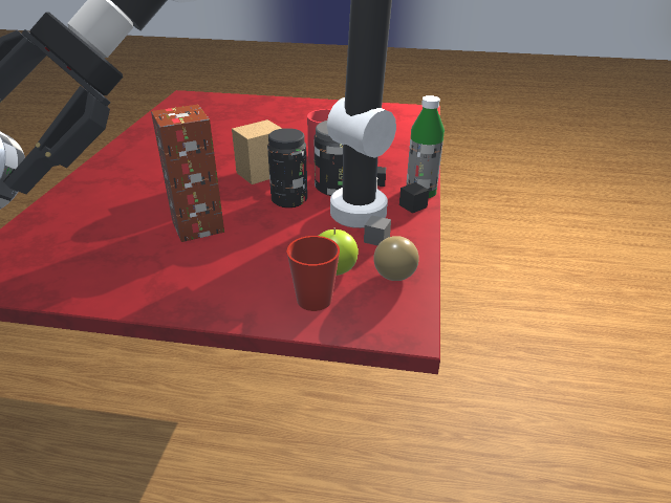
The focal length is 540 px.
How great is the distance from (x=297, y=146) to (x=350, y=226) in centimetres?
16.6

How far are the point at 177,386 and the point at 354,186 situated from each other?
1.055 m

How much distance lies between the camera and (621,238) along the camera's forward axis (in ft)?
7.740

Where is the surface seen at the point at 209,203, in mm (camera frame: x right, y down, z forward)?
(-206, -78, 872)

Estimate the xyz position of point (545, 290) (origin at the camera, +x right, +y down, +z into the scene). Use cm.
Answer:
(80.5, 15.1, 205.2)

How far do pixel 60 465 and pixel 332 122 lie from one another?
1206 millimetres

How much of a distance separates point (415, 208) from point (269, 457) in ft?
2.828

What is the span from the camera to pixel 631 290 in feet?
6.744

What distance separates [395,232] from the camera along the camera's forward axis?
36.13 inches

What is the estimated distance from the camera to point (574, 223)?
245.9 cm

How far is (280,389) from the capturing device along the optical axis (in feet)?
5.402

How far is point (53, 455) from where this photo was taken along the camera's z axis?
1453 millimetres

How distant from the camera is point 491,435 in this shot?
4.965ft

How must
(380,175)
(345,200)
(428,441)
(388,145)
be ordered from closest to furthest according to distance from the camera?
(388,145) → (345,200) → (380,175) → (428,441)

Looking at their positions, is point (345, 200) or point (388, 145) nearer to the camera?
point (388, 145)

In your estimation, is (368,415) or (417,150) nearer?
(417,150)

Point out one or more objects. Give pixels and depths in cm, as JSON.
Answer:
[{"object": "block", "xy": [413, 197], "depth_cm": 95.2}, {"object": "cup", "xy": [314, 277], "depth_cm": 70.3}, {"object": "jar", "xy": [287, 167], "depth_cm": 93.0}, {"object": "box", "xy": [189, 171], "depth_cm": 82.8}]

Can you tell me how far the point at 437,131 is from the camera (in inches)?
37.19
